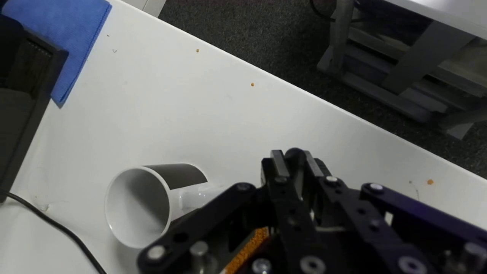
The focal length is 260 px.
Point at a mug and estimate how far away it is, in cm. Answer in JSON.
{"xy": [154, 192], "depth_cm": 35.5}
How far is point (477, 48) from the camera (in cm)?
76.3
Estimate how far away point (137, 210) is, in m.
0.328
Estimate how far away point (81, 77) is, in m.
0.445
